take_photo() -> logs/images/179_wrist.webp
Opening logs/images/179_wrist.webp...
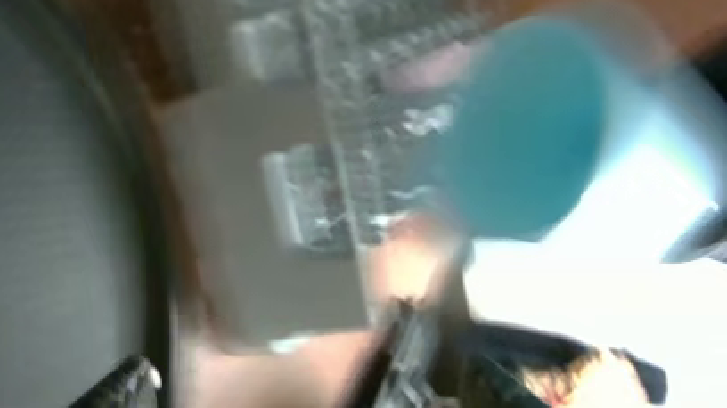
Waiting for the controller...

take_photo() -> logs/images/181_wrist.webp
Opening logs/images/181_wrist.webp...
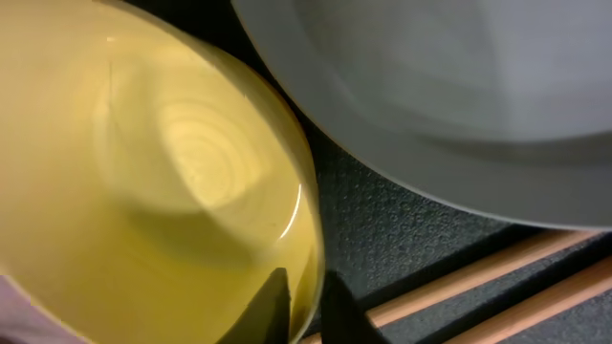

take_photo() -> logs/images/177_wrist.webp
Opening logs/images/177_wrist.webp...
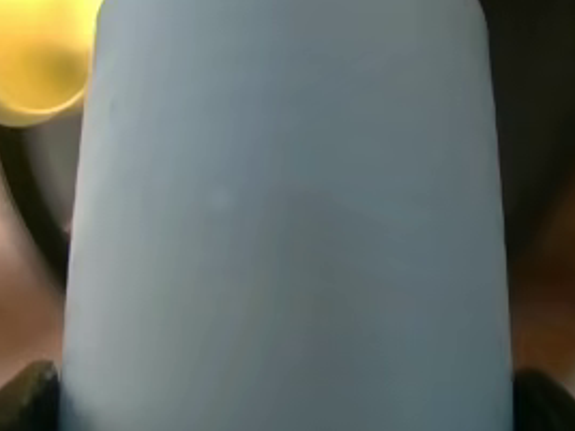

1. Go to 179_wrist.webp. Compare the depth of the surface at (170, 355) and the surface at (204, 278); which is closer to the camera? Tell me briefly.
The surface at (170, 355) is the nearer one.
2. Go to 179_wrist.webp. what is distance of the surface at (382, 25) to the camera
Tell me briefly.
Approximately 0.524 meters.
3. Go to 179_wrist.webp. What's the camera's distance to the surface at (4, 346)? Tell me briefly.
The depth is 0.222 meters.
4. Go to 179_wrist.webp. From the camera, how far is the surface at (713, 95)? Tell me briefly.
I'd say 0.227 meters.
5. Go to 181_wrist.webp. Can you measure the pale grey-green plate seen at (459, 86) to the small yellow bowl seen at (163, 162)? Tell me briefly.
About 0.114 meters, straight-line.
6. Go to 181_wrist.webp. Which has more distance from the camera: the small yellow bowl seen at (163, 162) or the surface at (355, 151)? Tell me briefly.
The small yellow bowl seen at (163, 162).
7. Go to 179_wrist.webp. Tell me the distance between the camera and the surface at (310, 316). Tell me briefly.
Looks like 0.338 meters.
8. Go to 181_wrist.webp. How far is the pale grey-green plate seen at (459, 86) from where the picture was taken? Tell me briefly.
Approximately 0.095 meters.
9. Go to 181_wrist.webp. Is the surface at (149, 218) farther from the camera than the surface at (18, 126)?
Yep.
